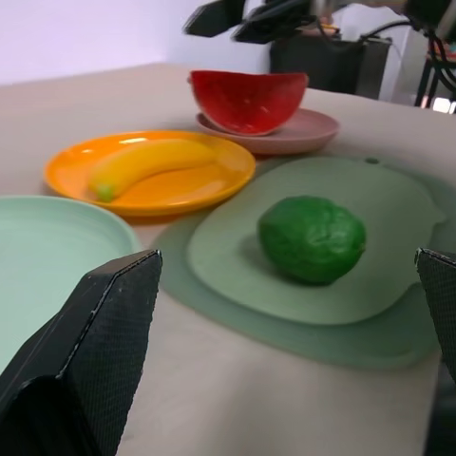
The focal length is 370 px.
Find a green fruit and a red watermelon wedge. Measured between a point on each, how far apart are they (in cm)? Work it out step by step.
Green fruit: at (311, 237), depth ≈ 21.8 cm
Red watermelon wedge: at (248, 104), depth ≈ 48.8 cm
Offset in the image plane ≈ 17.6 cm
Depth offset = 48.8 - 21.8 = 27.0 cm
Straight-line distance = √(offset in the image plane² + depth offset²) = √(17.6² + 27.0²) = 32.2 cm
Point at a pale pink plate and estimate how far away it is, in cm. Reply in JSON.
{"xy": [300, 140], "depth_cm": 42.1}
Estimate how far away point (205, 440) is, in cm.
15.6
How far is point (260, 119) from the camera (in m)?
0.494
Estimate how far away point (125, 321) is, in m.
0.076
